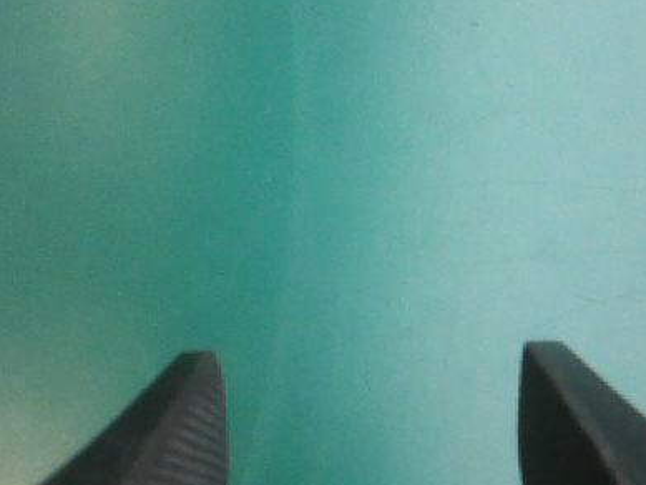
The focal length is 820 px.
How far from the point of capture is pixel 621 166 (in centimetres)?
31.9

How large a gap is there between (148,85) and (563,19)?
6.88 inches

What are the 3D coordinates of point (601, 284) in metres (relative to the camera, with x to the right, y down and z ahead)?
(0.106, 0.016, 0.308)

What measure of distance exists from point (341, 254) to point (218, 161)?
0.205ft

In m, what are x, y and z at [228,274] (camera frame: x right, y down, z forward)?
(-0.036, 0.012, 0.317)

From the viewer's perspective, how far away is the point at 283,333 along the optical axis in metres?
0.31

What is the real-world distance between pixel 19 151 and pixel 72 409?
0.10 meters

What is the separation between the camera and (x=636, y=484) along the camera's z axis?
3.12 inches

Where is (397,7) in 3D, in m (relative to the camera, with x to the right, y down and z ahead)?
(0.032, -0.100, 0.341)

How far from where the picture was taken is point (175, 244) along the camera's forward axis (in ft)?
1.05

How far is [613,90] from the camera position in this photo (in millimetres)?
327

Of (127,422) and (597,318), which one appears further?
(597,318)

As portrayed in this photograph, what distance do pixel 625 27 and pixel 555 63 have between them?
0.03m

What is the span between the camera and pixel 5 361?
1.029 feet

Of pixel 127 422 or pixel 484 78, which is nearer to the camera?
pixel 127 422

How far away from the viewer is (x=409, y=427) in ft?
0.98

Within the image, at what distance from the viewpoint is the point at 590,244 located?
1.024ft

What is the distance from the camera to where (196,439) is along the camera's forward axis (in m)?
0.10

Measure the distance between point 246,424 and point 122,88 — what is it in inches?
5.66

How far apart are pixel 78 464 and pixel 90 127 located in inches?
10.35

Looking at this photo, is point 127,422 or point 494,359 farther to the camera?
point 494,359
